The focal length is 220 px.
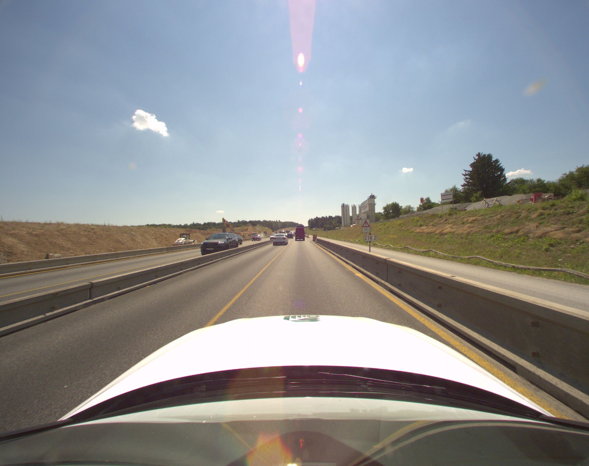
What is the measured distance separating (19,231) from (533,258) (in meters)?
56.7

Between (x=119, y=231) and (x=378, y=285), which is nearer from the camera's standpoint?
(x=378, y=285)

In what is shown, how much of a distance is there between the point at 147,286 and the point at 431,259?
13.1m

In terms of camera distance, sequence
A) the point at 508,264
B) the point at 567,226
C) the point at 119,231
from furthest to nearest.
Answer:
the point at 119,231
the point at 567,226
the point at 508,264

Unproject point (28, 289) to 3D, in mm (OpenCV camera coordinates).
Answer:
(-8027, 1685, 6537)

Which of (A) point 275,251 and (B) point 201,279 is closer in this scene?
(B) point 201,279

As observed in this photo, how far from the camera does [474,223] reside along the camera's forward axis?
63.1ft

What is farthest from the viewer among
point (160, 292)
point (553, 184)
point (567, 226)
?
point (553, 184)

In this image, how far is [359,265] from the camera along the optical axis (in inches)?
347

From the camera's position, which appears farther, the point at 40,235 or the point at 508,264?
the point at 40,235

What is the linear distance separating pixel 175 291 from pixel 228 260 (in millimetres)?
7111

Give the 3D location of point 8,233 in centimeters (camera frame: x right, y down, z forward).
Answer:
(-4030, 24, 3060)

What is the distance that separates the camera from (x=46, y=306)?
4069 mm

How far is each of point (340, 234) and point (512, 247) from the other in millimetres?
55023

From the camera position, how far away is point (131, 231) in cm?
5435

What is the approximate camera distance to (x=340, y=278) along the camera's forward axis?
7289 mm

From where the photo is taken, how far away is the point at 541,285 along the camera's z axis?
6077 mm

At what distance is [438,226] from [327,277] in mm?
21518

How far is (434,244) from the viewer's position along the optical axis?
64.5ft

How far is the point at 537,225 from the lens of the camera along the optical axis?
1358cm

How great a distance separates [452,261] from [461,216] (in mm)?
14518

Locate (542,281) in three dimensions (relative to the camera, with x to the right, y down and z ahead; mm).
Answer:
(7290, 1464, 6584)

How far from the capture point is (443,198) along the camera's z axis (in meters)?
28.7
